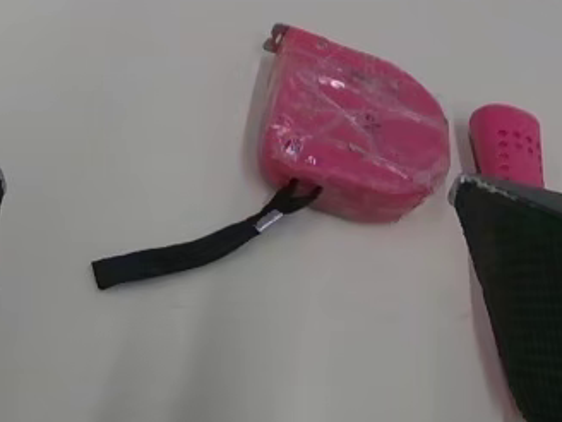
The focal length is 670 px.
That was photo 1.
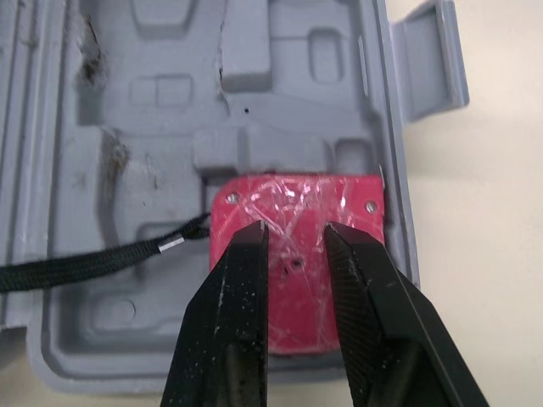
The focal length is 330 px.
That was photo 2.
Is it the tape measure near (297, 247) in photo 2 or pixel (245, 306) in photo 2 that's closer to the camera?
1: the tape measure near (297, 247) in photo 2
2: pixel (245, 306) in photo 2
2
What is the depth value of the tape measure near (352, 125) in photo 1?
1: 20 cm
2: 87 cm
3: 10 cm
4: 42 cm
1
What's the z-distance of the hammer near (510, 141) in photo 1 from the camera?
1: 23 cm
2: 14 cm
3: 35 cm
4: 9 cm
1
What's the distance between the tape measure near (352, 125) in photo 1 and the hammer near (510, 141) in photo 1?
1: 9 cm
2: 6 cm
2
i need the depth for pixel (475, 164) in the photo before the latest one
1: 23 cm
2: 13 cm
1
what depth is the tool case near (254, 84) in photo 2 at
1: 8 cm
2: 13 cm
2
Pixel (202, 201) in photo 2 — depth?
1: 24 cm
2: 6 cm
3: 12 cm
3
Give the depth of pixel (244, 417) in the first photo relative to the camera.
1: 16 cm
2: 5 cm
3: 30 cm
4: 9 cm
1
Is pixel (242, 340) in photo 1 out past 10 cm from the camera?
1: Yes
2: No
1
